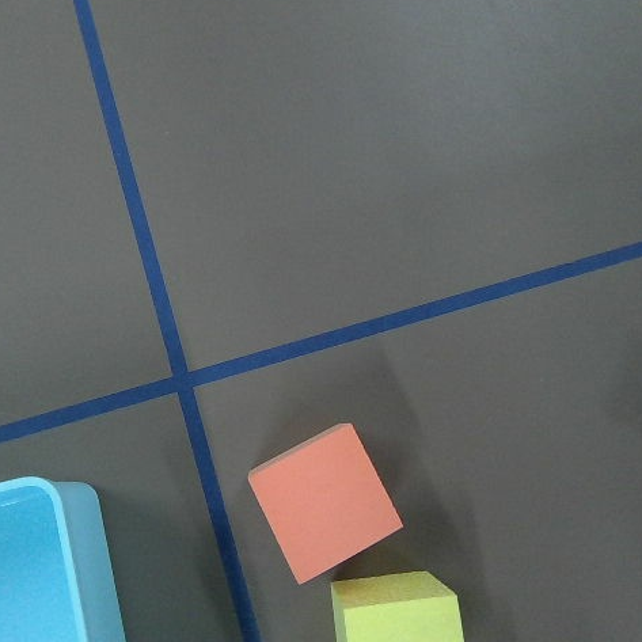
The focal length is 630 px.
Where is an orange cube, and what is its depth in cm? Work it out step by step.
Position in the image: (322, 496)
Endpoints: (296, 447), (351, 556)
Size in pixels = √((351 − 296)² + (556 − 447)²) = 122 px
Physical size ≈ 6.3 cm
Depth = focal length × physical size ÷ size in pixels = 630 × 6.3 ÷ 122 = 32.5 cm
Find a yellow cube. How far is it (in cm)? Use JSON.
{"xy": [409, 607], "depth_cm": 32.5}
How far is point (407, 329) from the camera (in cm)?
40.8
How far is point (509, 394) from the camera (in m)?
0.405
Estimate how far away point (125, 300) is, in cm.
40.1
